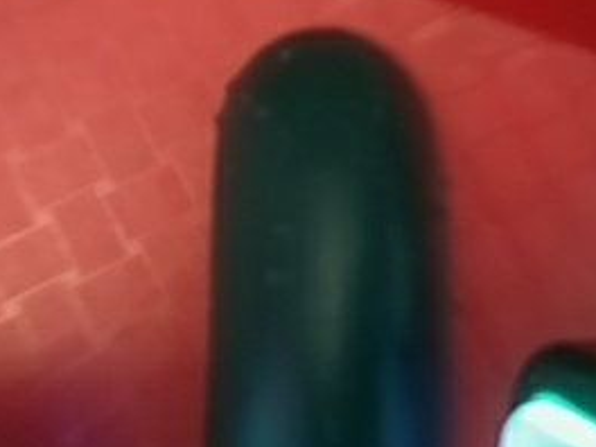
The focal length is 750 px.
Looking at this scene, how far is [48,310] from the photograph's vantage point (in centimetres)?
8.9

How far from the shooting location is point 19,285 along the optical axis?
0.292ft

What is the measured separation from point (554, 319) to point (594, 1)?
3.9 cm

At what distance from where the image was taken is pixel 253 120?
80 millimetres

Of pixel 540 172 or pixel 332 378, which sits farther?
pixel 540 172

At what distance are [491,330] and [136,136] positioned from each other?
0.165ft

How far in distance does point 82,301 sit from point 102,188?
0.01 meters

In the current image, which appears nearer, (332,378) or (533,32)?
(332,378)

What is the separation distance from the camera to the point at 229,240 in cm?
8.0

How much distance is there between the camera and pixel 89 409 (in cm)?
8.9

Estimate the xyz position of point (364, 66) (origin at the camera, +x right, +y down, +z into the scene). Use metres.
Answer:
(0.007, -0.017, 0.081)

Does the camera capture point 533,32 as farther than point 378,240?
Yes

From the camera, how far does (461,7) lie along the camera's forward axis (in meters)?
0.10

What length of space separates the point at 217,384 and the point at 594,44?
0.06 meters

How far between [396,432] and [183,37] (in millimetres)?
54

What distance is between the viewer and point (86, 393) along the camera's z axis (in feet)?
0.29

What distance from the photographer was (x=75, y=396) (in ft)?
0.29

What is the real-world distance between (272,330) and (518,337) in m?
0.04

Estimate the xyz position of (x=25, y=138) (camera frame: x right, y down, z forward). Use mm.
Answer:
(-34, -11, 91)

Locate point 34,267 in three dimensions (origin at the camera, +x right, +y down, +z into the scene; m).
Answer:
(-0.032, 0.005, 0.089)

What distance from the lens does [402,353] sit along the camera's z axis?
7.6 centimetres
